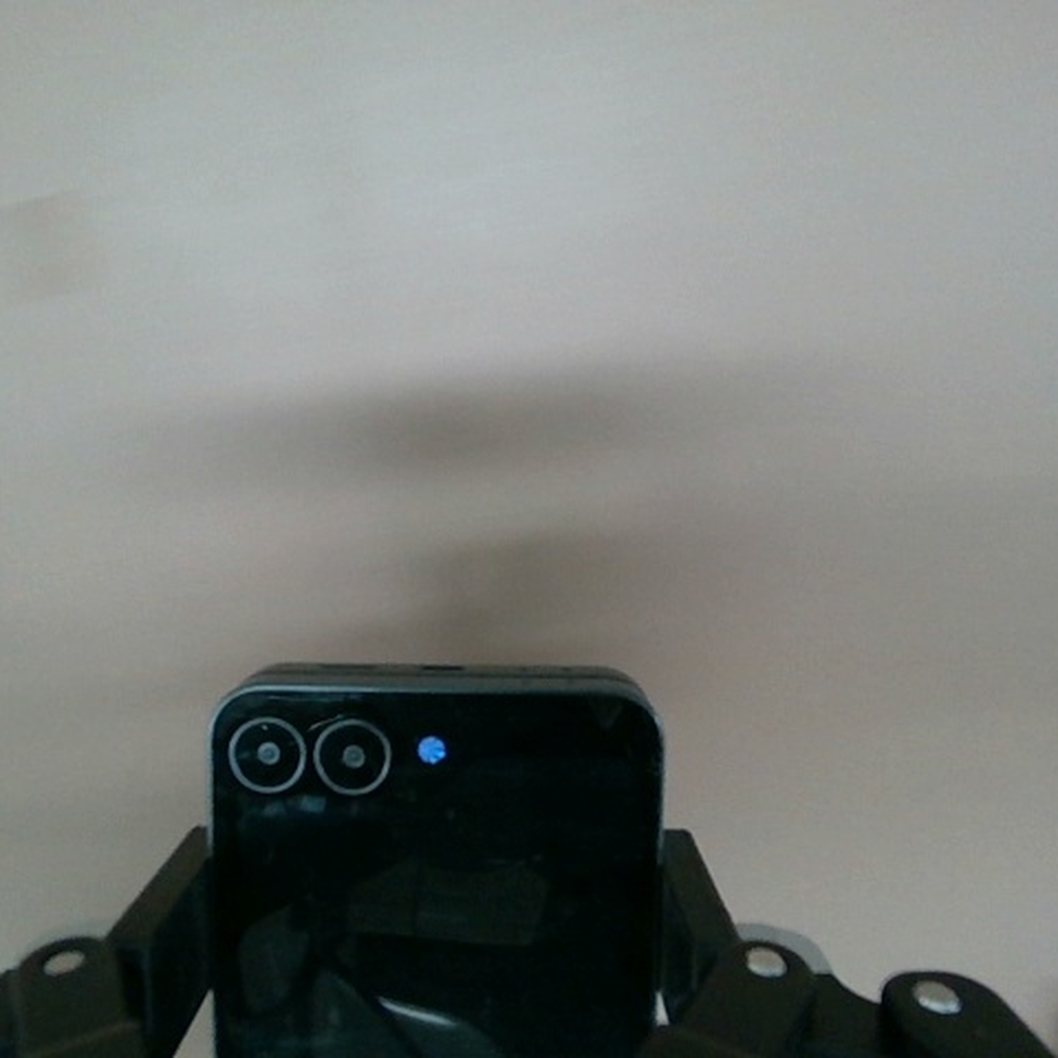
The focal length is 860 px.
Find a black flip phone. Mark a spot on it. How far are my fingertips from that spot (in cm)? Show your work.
Where the fingertips would meet: at (440, 861), depth ≈ 16.4 cm
Black flip phone: at (439, 832), depth ≈ 13.8 cm
Ahead = object depth - fingertip depth = 13.8 - 16.4 = -2.6 cm
Right of the fingertips ≈ 0.2 cm
Down from the fingertips ≈ -1.5 cm
Total distance = √(ahead² + right² + down²) = √((-2.6)² + 0.2² + (-1.5)²) = 3.0 cm
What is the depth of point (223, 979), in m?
0.140
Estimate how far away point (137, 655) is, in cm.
31.5
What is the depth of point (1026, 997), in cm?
38.0
